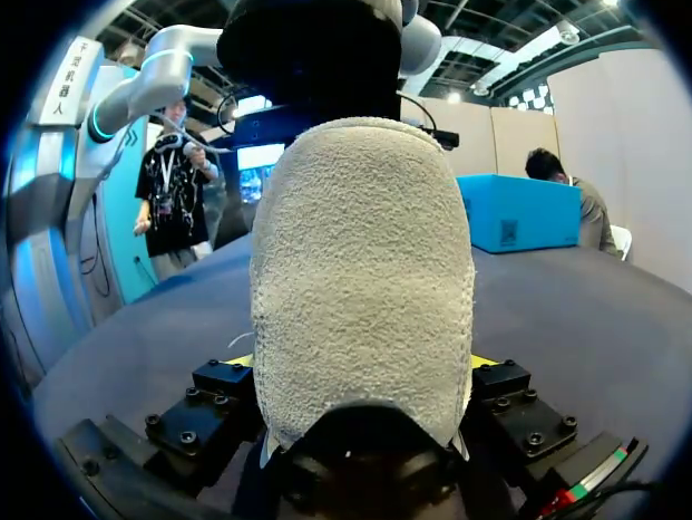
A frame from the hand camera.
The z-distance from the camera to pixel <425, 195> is 6.6 cm.
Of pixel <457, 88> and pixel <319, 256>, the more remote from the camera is pixel <457, 88>.
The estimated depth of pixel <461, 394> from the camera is 5.9 cm.
